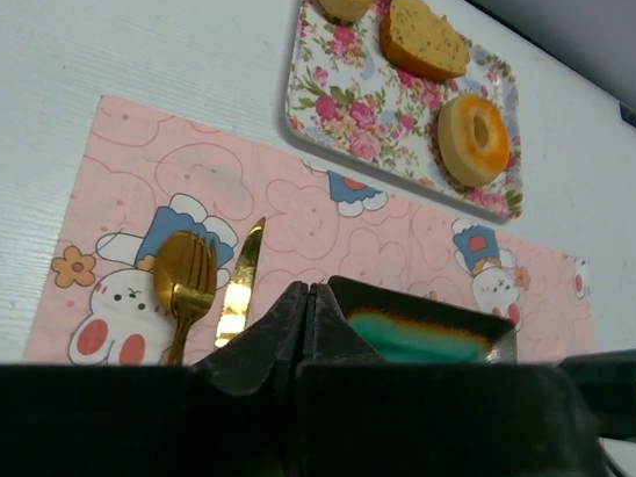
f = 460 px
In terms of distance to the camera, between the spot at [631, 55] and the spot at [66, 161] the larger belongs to the spot at [631, 55].
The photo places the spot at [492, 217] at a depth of 20 inches.
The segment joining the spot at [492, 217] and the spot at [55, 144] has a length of 16 inches.
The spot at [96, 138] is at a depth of 12 inches.
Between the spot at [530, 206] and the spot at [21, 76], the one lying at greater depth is the spot at [530, 206].
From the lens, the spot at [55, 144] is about 12 inches away.
